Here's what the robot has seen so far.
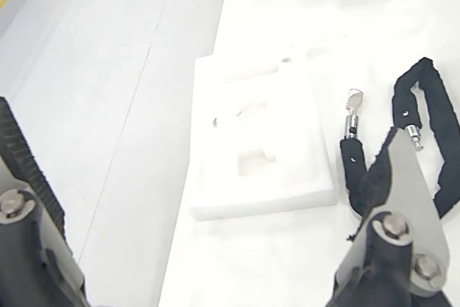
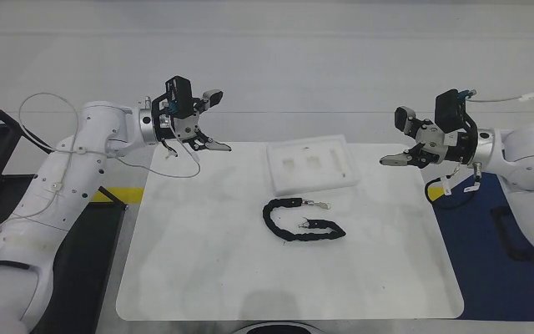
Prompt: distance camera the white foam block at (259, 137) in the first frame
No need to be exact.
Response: around 53 centimeters

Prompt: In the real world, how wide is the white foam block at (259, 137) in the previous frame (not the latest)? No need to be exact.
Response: around 20 centimeters

